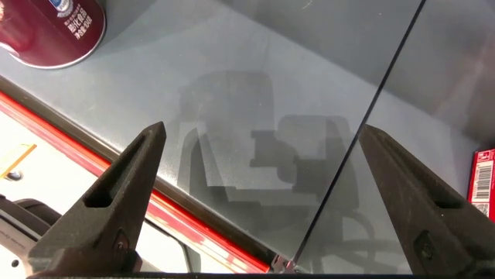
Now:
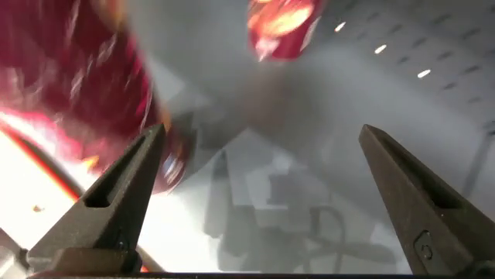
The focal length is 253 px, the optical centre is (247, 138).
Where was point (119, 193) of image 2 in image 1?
on the gripper
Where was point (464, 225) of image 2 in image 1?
on the gripper
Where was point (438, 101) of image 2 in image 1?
out of view
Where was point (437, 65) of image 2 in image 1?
out of view
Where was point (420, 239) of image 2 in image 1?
on the gripper
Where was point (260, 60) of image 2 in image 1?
out of view
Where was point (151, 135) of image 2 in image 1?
on the gripper
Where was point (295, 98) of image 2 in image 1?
out of view
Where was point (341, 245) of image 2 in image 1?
[274, 82]
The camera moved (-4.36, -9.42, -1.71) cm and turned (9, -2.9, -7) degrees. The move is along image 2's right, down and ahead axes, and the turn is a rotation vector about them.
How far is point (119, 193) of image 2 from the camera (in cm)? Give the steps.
Match in image 1: it moves with the camera, so can't triangulate
Estimated depth ≈ 7.6 cm
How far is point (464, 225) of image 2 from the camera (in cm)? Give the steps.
Match in image 1: it moves with the camera, so can't triangulate
Estimated depth ≈ 6.8 cm
